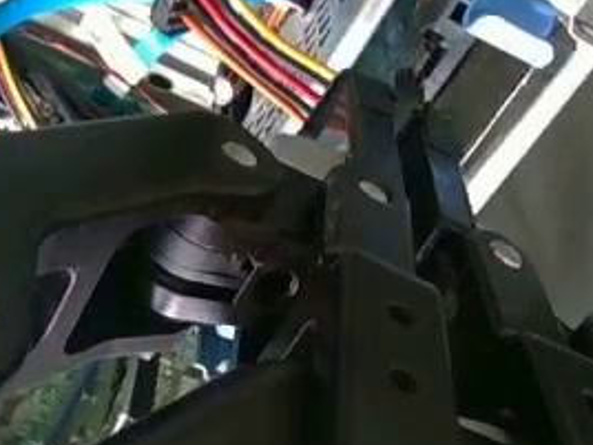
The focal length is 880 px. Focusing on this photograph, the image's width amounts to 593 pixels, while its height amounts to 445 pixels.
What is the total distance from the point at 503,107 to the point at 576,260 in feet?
0.274

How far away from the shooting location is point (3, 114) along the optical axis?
276mm

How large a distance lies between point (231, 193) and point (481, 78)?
0.079 metres

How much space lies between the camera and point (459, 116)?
174 mm

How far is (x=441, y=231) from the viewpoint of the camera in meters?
0.130

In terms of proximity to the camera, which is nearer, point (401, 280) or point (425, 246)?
point (401, 280)

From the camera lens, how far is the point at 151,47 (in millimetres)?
253

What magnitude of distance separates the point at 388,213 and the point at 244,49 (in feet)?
0.183

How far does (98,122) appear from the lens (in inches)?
4.08

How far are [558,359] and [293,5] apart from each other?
146mm

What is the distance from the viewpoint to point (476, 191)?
0.183 metres

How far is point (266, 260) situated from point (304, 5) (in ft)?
0.408

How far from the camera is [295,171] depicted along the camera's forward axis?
122 millimetres

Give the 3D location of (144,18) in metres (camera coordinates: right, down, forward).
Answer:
(-0.046, -0.062, 0.267)

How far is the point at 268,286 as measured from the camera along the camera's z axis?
11.1 centimetres

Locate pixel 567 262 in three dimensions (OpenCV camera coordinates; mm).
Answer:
(77, 11, 248)

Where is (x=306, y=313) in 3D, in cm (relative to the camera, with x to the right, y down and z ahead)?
(0.1, 1.0, 9.6)

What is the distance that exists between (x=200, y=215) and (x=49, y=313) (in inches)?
0.83

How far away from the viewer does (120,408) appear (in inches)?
13.18
